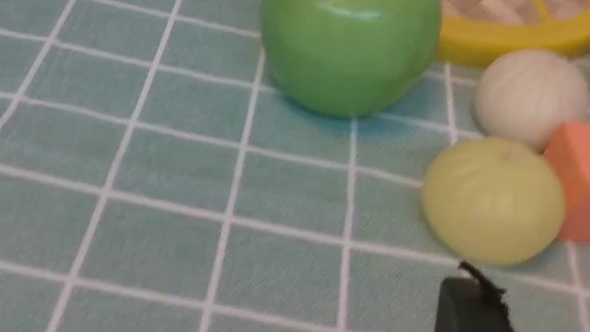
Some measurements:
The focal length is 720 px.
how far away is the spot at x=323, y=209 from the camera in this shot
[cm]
29.3 centimeters
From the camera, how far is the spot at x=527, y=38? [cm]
37.9 centimeters
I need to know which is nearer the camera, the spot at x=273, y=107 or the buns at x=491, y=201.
The buns at x=491, y=201
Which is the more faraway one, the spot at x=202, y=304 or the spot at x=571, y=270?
The spot at x=571, y=270
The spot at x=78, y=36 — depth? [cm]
33.2 centimeters
